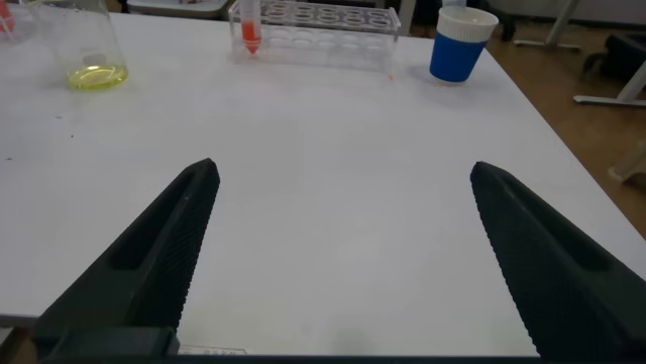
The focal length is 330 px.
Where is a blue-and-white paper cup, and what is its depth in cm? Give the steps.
Pixel: (467, 24)
Edges: (435, 41), (482, 49)
Size in the image = √((482 − 435)² + (49 − 41)²) = 48 px
Real size ≈ 6.3 cm
Distance = focal length × real size ÷ size in the image = 330 × 6.3 ÷ 48 = 43.3 cm
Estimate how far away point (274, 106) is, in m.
0.414
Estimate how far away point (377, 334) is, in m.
0.222
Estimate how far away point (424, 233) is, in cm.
28.7
